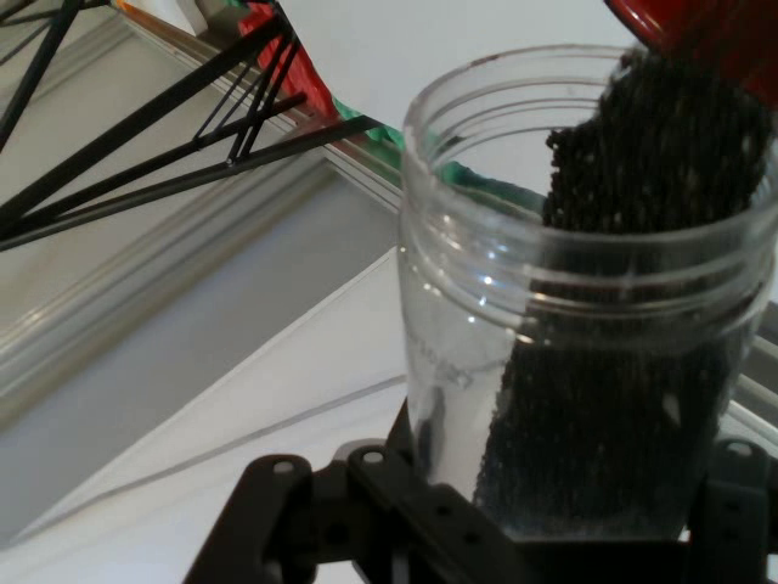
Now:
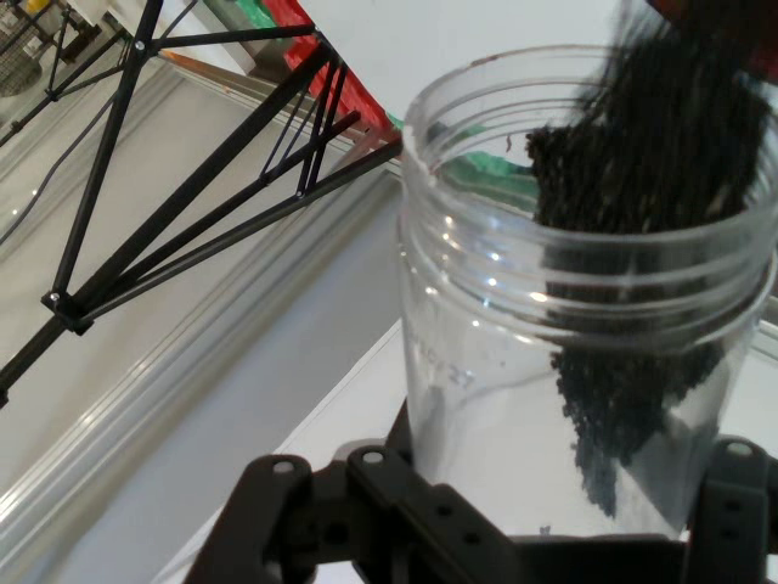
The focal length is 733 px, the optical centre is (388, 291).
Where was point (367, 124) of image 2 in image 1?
[313, 108]
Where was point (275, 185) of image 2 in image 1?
[206, 151]
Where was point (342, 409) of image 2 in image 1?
[240, 388]
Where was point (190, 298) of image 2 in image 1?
[100, 254]
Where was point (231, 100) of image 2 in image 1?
[176, 60]
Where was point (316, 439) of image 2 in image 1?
[208, 415]
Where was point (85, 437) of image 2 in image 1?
out of view
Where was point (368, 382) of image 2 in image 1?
[271, 364]
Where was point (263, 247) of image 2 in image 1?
[185, 213]
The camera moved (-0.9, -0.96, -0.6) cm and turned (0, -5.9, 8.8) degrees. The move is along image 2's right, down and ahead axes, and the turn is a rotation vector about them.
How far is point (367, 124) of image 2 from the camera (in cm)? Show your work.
Match in image 1: (313, 108)
Lens distortion: small
Corrected for the turn = (313, 108) rotated by (0, 5.9, -8.8) degrees = (362, 117)
Shift in y = 117 - 124 = -7 px, too small to triangulate
Estimated depth: about 107.1 cm
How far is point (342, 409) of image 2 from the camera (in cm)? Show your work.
Match in image 1: (240, 388)
Lens distortion: small
Corrected for the turn = (240, 388) rotated by (0, 5.9, -8.8) degrees = (333, 402)
Shift in x = 333 - 342 = -9 px, too small to triangulate
Estimated depth: about 84.1 cm
